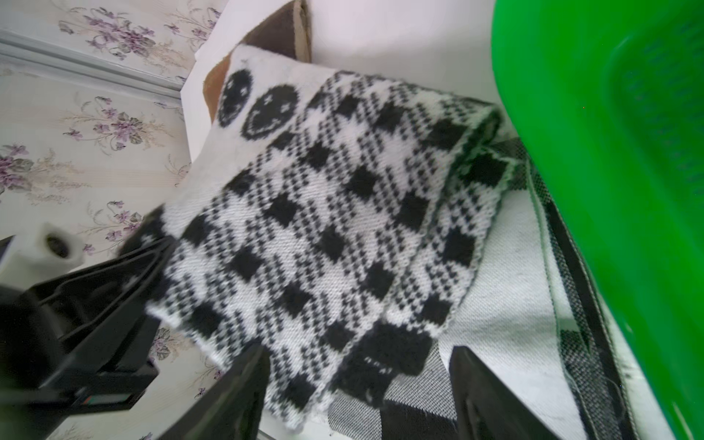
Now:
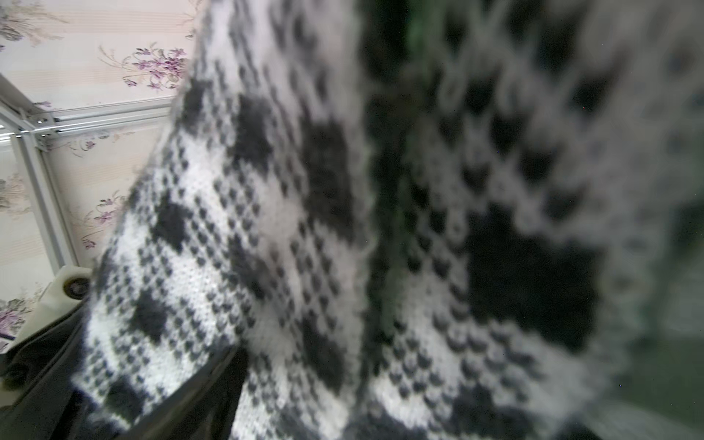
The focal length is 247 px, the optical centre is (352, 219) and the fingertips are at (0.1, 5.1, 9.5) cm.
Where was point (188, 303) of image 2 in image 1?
[278, 258]
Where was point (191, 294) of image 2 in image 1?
[283, 253]
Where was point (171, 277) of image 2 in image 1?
[271, 241]
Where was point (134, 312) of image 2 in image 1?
[233, 259]
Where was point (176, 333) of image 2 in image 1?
[263, 276]
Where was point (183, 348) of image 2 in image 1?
[266, 286]
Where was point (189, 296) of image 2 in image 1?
[280, 254]
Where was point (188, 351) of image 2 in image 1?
[269, 288]
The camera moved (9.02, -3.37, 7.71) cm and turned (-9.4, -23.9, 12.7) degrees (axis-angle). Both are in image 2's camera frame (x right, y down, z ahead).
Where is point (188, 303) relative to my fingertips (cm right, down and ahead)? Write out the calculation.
Same point in image 1: (278, 258)
Lens distortion: small
Corrected for the turn = (278, 258) rotated by (9.4, 23.9, -12.7) degrees = (388, 220)
Parallax in x = 388 - 188 = 200 px
Pixels from centre = 388 - 352 = 36 px
Depth = (focal length * move right - pixels from centre * move ahead) / parallax = (247 * 9.02 - 36 * 7.71) / 200 = (2227.94 - 277.56) / 200 = 1950.38 / 200 = 9.8 cm
Right of the camera ≈ -6.5 cm
Down from the camera ≈ 3.1 cm
Offset = (right, down, depth) - fingertips = (-6.5, 3.1, 9.8) - (0.1, 5.1, 9.5) = (-6.6, -2.0, 0.3) cm
Between the fingers? no
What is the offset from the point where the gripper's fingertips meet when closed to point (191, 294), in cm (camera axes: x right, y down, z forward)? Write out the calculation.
Same point in image 1: (283, 253)
Lens distortion: small
Corrected for the turn = (283, 253) rotated by (9.4, 23.9, -12.7) degrees = (392, 214)
Parallax in x = 392 - 191 = 201 px
Pixels from centre = 392 - 352 = 40 px
Depth = (focal length * move right - pixels from centre * move ahead) / parallax = (247 * 9.02 - 40 * 7.71) / 201 = (2227.94 - 308.4) / 201 = 1919.54 / 201 = 9.5 cm
Right of the camera ≈ -6.3 cm
Down from the camera ≈ 2.7 cm
Offset = (right, down, depth) - fingertips = (-6.3, 2.7, 9.5) - (0.1, 5.1, 9.5) = (-6.4, -2.4, 0.0) cm
Between the fingers? no
